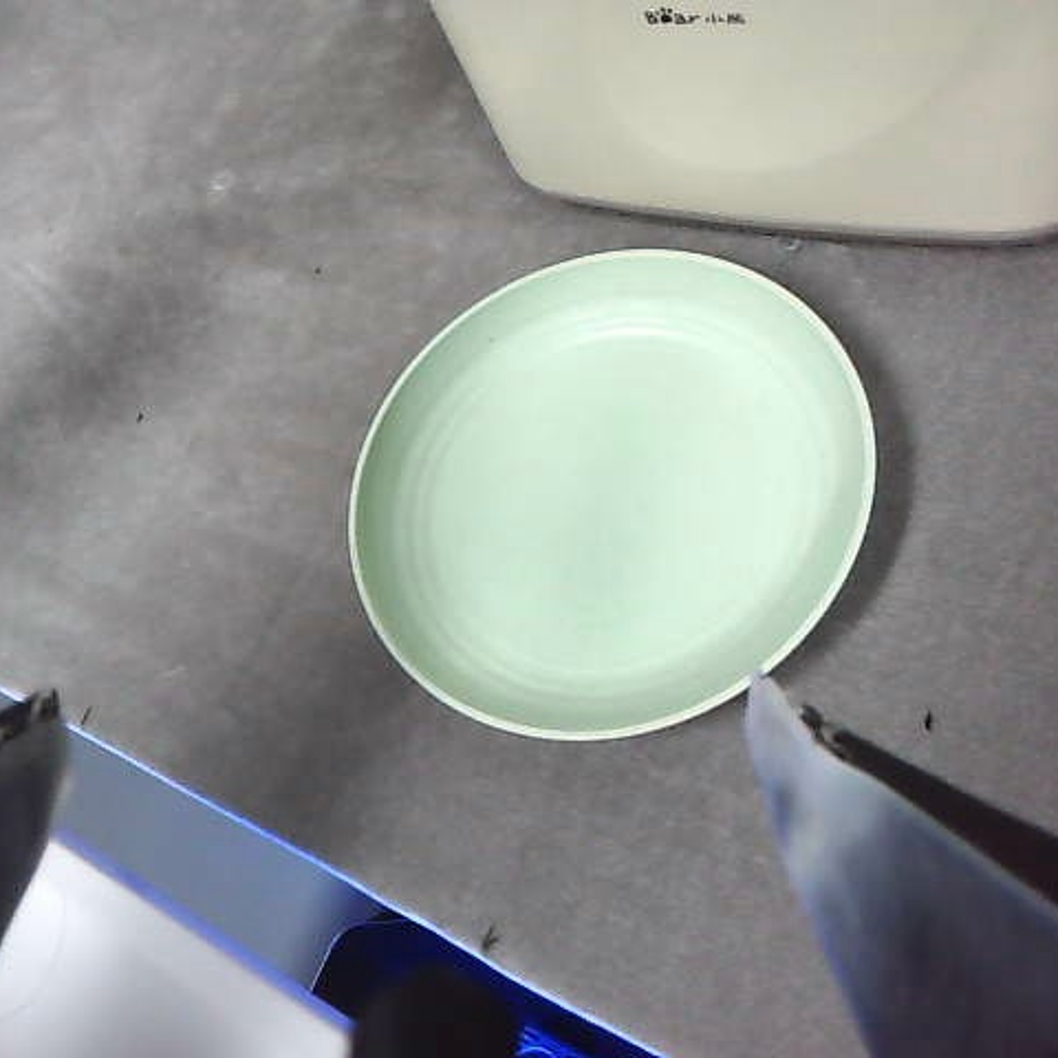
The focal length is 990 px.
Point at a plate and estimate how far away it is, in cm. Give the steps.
Position in the image: (611, 490)
Edges: (351, 494), (873, 494)
Apparent size = 873 - 351 = 522 px
Physical size ≈ 19.5 cm
Distance from the camera = focal length * physical size / apparent size = 990 * 19.5 / 522 = 37.0 cm
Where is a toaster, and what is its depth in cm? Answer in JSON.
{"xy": [799, 111], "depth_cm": 32.3}
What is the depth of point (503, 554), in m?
0.39
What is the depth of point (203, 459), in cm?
48.6
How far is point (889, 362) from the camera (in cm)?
36.3
